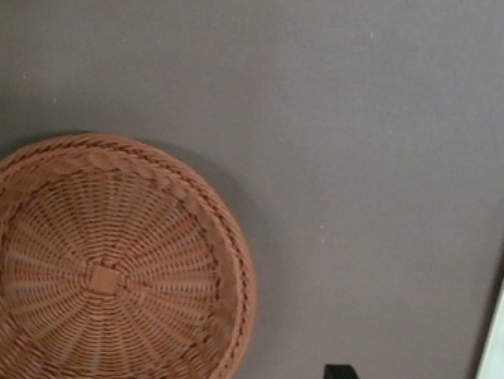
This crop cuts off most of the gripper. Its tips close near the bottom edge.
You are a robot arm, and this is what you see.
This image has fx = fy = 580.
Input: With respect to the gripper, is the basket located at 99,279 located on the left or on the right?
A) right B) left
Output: B)
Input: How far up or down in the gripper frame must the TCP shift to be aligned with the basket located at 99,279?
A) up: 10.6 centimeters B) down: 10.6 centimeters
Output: B)
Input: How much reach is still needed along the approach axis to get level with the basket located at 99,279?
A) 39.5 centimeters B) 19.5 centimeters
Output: A)
